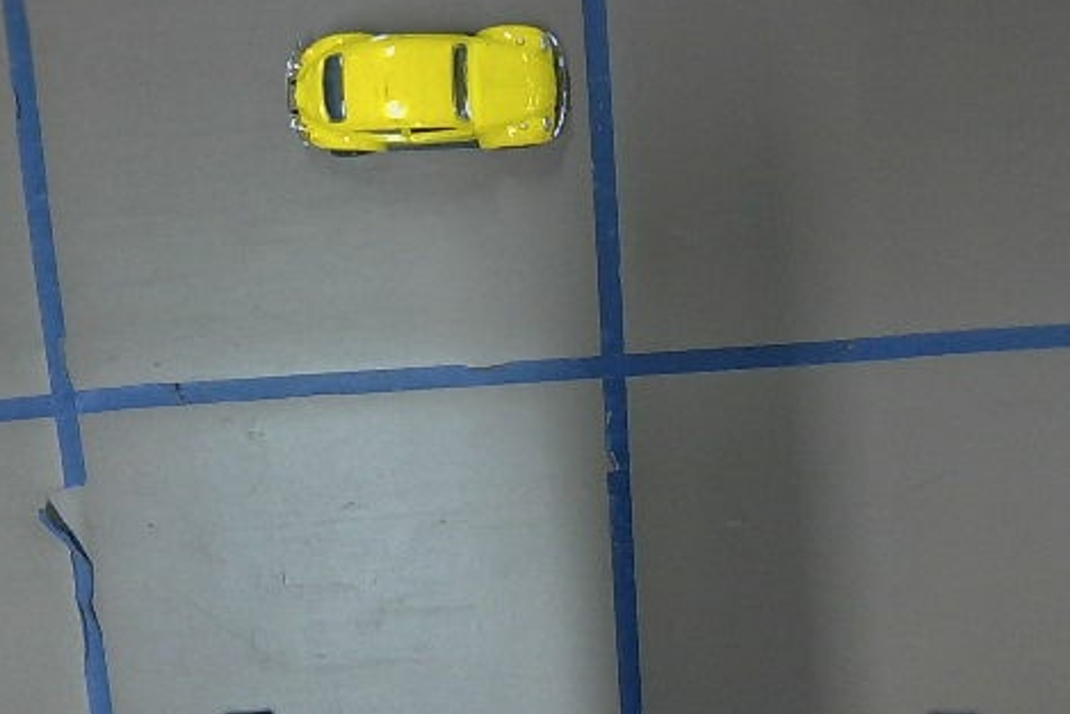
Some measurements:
**Question:** longest dimension the car
In millimeters, please. No need to be exact.
**Answer:** 112 millimeters.

**Question:** What width must the gripper clear to close on the car? In millimeters, please. No need to be exact.
**Answer:** 43 millimeters.

